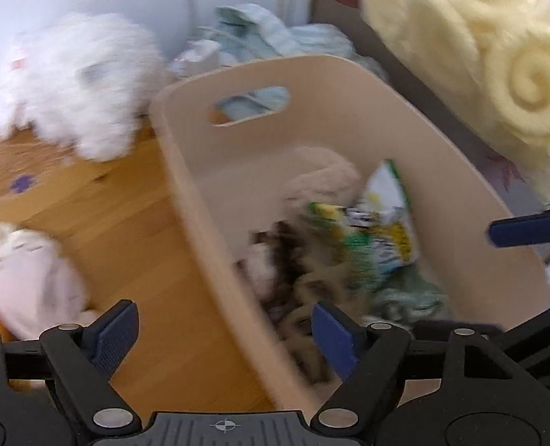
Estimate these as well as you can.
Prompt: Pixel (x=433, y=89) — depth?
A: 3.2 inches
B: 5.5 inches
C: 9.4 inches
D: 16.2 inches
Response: D: 16.2 inches

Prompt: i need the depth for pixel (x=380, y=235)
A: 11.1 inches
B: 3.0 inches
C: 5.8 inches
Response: A: 11.1 inches

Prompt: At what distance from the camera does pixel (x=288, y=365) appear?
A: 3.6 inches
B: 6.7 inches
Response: B: 6.7 inches

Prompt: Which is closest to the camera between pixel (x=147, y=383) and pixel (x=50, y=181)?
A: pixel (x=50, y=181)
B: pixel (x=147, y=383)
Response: B: pixel (x=147, y=383)

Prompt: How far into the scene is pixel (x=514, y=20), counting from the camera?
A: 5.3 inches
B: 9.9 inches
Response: B: 9.9 inches

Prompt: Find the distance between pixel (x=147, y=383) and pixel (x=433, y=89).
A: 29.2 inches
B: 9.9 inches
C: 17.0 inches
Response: C: 17.0 inches

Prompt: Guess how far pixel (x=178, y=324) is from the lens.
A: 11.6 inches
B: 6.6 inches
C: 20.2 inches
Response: A: 11.6 inches

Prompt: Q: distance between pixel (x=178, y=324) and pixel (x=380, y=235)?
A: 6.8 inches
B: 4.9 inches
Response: A: 6.8 inches

